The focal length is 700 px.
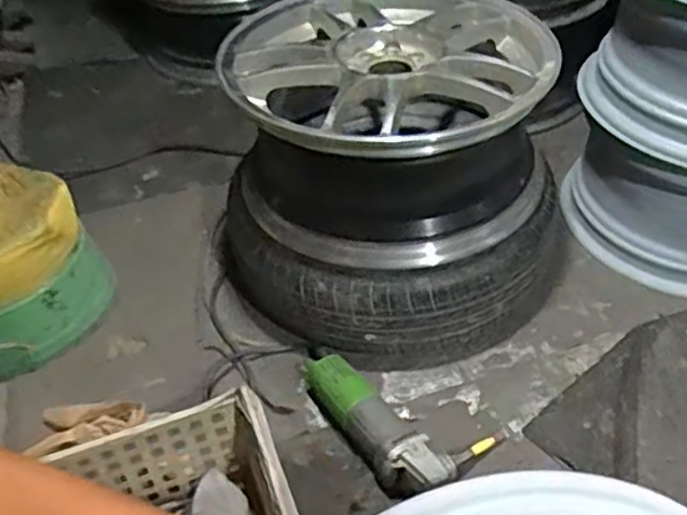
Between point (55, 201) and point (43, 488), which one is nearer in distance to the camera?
point (43, 488)

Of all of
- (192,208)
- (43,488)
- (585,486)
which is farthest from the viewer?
(192,208)

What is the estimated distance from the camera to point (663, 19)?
0.96 meters

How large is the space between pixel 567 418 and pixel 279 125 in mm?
521

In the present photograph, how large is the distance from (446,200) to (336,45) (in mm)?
293

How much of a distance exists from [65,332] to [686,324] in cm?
90.0

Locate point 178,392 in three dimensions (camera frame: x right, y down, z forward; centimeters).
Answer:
(-22.6, 18.7, 100.9)

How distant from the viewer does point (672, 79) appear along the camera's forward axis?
99.6 centimetres

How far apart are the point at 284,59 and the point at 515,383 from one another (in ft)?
1.83

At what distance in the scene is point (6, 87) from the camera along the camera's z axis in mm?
1683

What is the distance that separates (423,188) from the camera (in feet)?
2.92

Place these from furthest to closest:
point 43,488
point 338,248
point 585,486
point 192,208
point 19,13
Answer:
point 19,13, point 192,208, point 338,248, point 585,486, point 43,488

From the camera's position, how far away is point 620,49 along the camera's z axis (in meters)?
1.04

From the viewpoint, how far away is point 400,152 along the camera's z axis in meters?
0.83

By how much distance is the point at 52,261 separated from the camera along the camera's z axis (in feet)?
3.29

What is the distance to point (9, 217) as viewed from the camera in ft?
3.36

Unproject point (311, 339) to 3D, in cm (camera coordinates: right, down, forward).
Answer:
(-4.4, 11.7, 100.6)

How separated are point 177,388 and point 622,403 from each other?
1.997 ft

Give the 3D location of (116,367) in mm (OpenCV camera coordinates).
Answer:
(-325, 159, 1060)

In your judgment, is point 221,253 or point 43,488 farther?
point 221,253

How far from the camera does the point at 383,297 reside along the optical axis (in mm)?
910

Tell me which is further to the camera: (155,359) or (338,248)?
(155,359)

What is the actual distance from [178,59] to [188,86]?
2.59 inches
